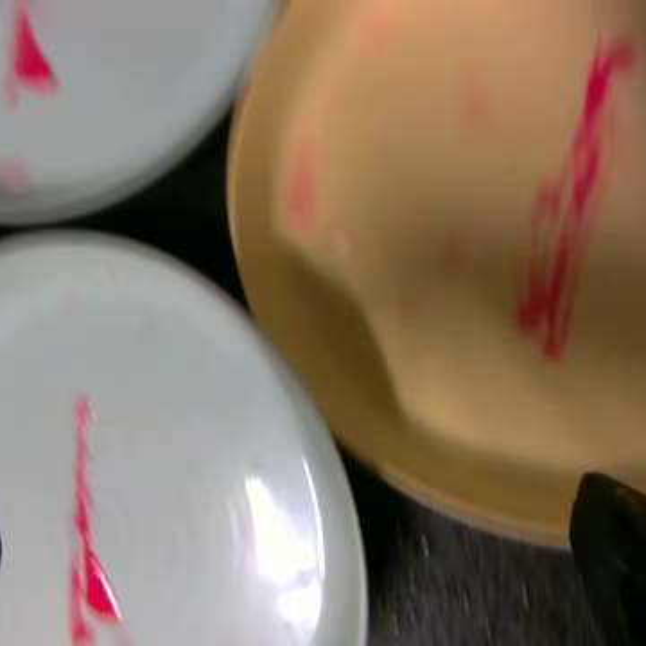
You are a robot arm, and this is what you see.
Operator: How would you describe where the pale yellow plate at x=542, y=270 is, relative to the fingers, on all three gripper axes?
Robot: 7 centimetres right, 2 centimetres up, 8 centimetres forward.
